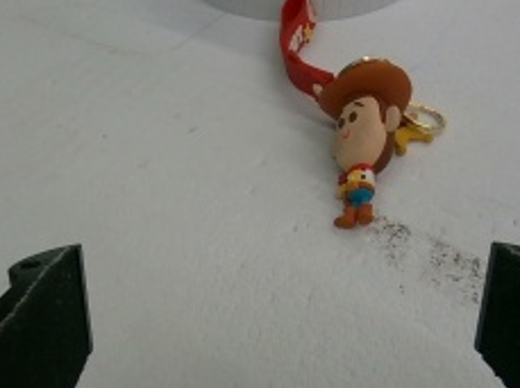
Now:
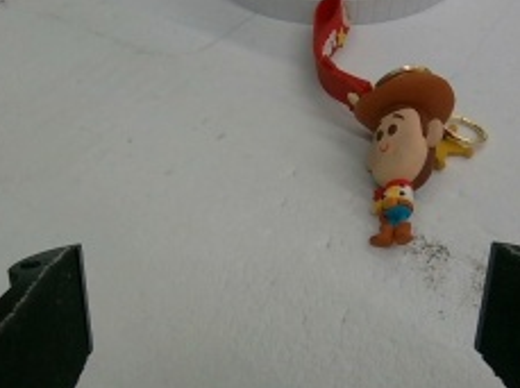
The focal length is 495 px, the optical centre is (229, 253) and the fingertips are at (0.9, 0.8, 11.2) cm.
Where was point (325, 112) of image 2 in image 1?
[292, 104]
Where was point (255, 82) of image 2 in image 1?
[225, 78]
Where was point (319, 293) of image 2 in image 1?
[286, 273]
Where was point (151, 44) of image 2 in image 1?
[124, 44]
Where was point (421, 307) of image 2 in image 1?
[382, 282]
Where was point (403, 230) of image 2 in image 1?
[365, 211]
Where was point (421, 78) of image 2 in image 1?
[379, 68]
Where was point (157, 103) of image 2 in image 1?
[131, 100]
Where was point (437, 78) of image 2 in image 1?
[394, 67]
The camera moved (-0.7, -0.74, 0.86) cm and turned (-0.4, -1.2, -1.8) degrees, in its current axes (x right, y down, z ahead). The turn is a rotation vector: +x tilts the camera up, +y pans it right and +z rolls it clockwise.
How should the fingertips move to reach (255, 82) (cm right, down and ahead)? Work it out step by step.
In image 1: (225, 78)
Lens distortion: small
With the camera's turn undone = (225, 78) rotated by (0.4, 1.2, 1.8) degrees = (241, 74)
Disparity in x = 241 − 255 = -14 px
Pixels from centre = 241 − 229 = 12 px
Depth = (focal length × move right − pixels from centre × move ahead) ÷ disparity = (495 × (-0.7) − 12 × 0.86) ÷ (-14) = (-346.5 − 10.32) ÷ (-14) = -356.82 ÷ (-14) = 25.5 cm
Right of the camera = (x − centre x) × depth ÷ focal length = (255 − 229) × 25.5 ÷ 495 = 1.3 cm
Down from the camera = (y − centre y) × depth ÷ focal length = (82 − 253) × 25.5 ÷ 495 = -8.8 cm
From the fingertips = (right, down, depth) − fingertips = (1.3, -8.8, 25.5) − (0.9, 0.8, 11.2) = (0.4, -9.6, 14.3) cm
Would the fingertips close on that exact spot? no
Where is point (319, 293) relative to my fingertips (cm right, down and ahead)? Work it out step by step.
In image 1: (286, 273)
Lens distortion: small
With the camera's turn undone = (286, 273) rotated by (0.4, 1.2, 1.8) degrees = (296, 272)
Disparity in x = 296 − 319 = -23 px
Pixels from centre = 296 − 229 = 67 px
Depth = (focal length × move right − pixels from centre × move ahead) ÷ disparity = (495 × (-0.7) − 67 × 0.86) ÷ (-23) = (-346.5 − 57.62) ÷ (-23) = -404.12 ÷ (-23) = 17.6 cm
Right of the camera = (x − centre x) × depth ÷ focal length = (319 − 229) × 17.6 ÷ 495 = 3.2 cm
Down from the camera = (y − centre y) × depth ÷ focal length = (293 − 253) × 17.6 ÷ 495 = 1.4 cm
From the fingertips = (right, down, depth) − fingertips = (3.2, 1.4, 17.6) − (0.9, 0.8, 11.2) = (2.3, 0.6, 6.4) cm
Would the fingertips close on that exact spot? no
